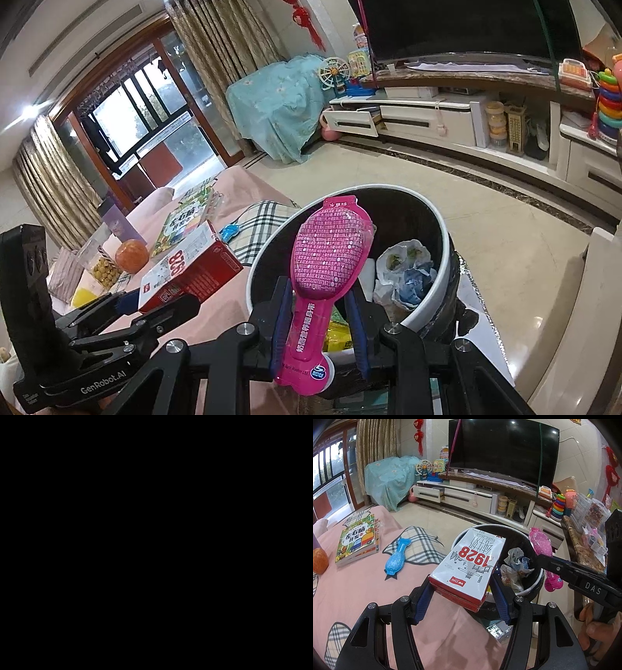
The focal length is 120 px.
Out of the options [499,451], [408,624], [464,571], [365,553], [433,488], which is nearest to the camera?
[408,624]

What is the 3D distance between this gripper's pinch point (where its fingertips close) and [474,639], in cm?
11.0

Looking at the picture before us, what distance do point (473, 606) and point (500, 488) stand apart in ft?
3.632

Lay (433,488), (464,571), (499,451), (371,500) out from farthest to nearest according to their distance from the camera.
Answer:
(371,500) > (433,488) > (499,451) > (464,571)

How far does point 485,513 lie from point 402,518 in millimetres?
995

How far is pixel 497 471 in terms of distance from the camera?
1.027 metres

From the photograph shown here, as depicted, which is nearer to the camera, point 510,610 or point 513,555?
point 510,610

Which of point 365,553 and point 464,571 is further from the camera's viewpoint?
point 365,553

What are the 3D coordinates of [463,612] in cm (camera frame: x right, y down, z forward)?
(0.3, 10.9, 17.4)

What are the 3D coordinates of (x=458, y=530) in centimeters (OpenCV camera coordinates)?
(-2.9, -15.2, 115.3)

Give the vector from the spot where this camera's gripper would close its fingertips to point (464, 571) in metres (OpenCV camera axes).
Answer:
(0.002, -0.013, -0.031)

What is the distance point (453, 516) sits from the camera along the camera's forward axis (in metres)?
1.339

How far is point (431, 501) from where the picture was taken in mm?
1499

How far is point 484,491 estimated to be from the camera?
3.629ft

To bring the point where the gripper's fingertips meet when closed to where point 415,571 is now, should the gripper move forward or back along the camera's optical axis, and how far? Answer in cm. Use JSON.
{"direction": "forward", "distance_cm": 9.5}

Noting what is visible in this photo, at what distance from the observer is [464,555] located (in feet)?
0.371

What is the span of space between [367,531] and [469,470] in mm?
1336

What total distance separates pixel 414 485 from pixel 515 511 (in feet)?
4.696

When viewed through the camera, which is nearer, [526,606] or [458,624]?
[526,606]

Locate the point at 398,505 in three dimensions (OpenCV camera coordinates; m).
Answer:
(-0.969, -0.627, 1.588)

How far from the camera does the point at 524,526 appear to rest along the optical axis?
1.027 meters

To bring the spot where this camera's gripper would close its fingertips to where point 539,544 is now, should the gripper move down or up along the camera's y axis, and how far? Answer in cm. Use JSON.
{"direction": "up", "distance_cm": 3.7}

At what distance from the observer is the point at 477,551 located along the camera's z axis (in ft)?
0.386

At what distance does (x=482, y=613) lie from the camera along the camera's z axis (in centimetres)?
18.0

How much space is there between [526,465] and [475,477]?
537 millimetres

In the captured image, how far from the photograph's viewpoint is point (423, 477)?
1.486 m

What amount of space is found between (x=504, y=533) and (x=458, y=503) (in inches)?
42.78
